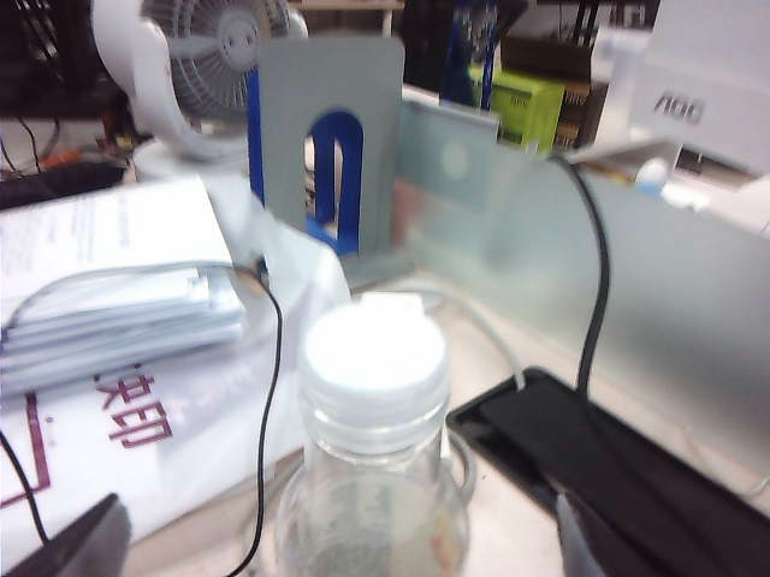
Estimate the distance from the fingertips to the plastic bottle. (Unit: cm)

Around 5.8 cm.

